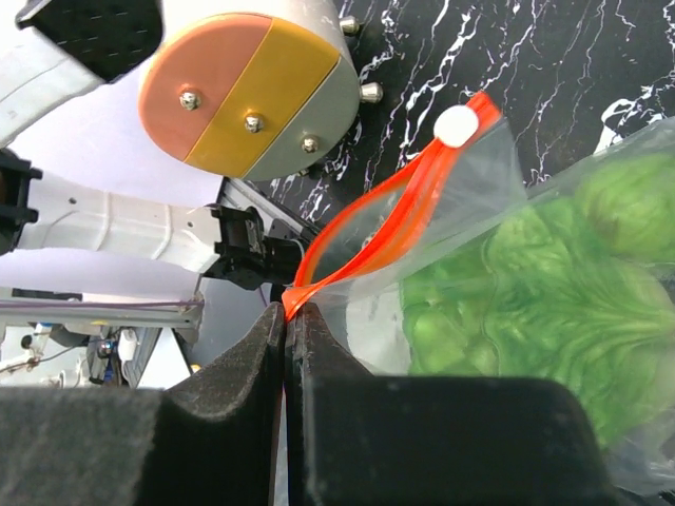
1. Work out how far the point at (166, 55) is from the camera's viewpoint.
42.2 cm
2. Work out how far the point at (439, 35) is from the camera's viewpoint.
49.2 cm
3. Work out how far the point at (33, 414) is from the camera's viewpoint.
3.1 cm
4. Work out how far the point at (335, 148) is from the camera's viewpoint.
61.0 cm
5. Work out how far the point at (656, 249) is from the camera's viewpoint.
28.3 cm
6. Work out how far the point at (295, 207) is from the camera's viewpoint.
66.7 cm
